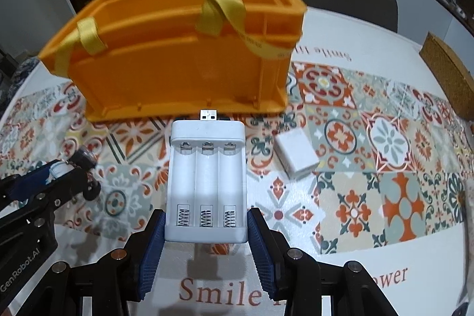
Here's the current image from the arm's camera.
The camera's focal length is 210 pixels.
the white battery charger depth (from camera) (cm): 12.6
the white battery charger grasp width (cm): 4.7
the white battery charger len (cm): 7.5
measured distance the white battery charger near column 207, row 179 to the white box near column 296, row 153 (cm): 12.3
